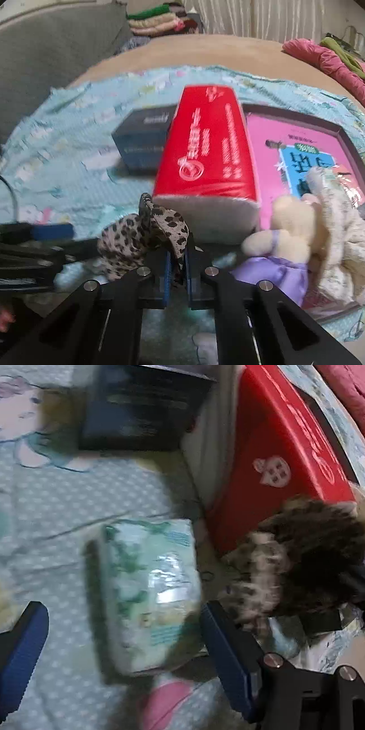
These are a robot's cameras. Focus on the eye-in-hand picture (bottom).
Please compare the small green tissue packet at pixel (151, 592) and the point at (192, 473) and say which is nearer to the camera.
the small green tissue packet at pixel (151, 592)
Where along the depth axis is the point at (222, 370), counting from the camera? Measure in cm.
15.1 cm
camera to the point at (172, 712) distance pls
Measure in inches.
5.3 in
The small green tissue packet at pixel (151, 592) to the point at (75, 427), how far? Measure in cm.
12.2 cm
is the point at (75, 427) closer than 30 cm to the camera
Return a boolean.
true
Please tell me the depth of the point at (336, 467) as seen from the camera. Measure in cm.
15.3 cm
